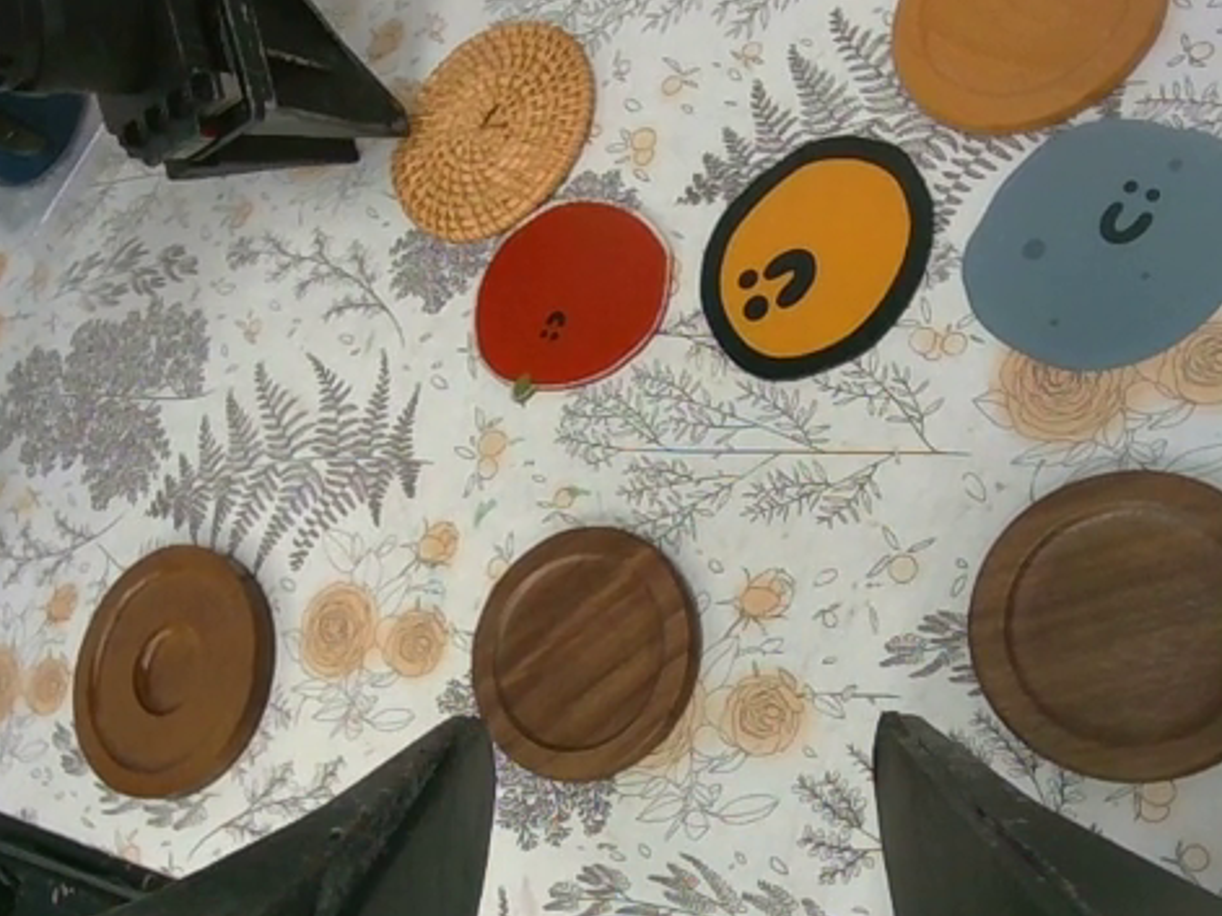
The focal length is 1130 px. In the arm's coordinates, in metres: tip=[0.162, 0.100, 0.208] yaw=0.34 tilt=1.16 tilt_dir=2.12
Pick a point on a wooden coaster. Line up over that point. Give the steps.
Wooden coaster: pixel (1140, 598)
Where the gripper would land: (993, 807)
Offset right in the picture ~ 0.047 m
Offset up in the picture ~ 0.057 m
Picture right, in the arm's axes = (cos(yaw), sin(yaw)) = (cos(0.34), sin(0.34)) = (0.943, 0.333)
Picture up, in the arm's axes = (-sin(yaw), cos(yaw)) = (-0.333, 0.943)
Move = offset right * picture right + offset up * picture up = 0.047 * (0.943, 0.333) + 0.057 * (-0.333, 0.943) = (0.025, 0.069) m
Goal = tip + move = (0.162, 0.100) + (0.025, 0.069) = (0.187, 0.169) m
Length of the move = sqrt(0.025**2 + 0.069**2) = 0.073 m
Already lined up (within 0.02 m)? 0.073 >= 0.02, so no
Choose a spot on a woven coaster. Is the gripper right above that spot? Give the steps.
Woven coaster: pixel (504, 99)
Where the gripper would land: (993, 807)
Offset right in the picture ~ -0.181 m
Offset up in the picture ~ 0.298 m
Picture right, in the arm's axes = (cos(yaw), sin(yaw)) = (cos(0.34), sin(0.34)) = (0.943, 0.333)
Picture up, in the arm's axes = (-sin(yaw), cos(yaw)) = (-0.333, 0.943)
Move = offset right * picture right + offset up * picture up = -0.181 * (0.943, 0.333) + 0.298 * (-0.333, 0.943) = (-0.270, 0.221) m
Goal = tip + move = (0.162, 0.100) + (-0.270, 0.221) = (-0.108, 0.321) m
Length of the move = sqrt((-0.270)**2 + 0.221**2) = 0.349 m
Lined up (within 0.02 m)? 0.349 >= 0.02, so no
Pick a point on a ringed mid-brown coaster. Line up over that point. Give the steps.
Ringed mid-brown coaster: pixel (177, 644)
Where the gripper would land: (993, 807)
Offset right in the picture ~ -0.338 m
Offset up in the picture ~ 0.078 m
Picture right, in the arm's axes = (cos(yaw), sin(yaw)) = (cos(0.34), sin(0.34)) = (0.943, 0.333)
Picture up, in the arm's axes = (-sin(yaw), cos(yaw)) = (-0.333, 0.943)
Move = offset right * picture right + offset up * picture up = -0.338 * (0.943, 0.333) + 0.078 * (-0.333, 0.943) = (-0.345, -0.039) m
Goal = tip + move = (0.162, 0.100) + (-0.345, -0.039) = (-0.183, 0.061) m
Length of the move = sqrt((-0.345)**2 + (-0.039)**2) = 0.347 m
Already lined up (within 0.02 m)? 0.347 >= 0.02, so no
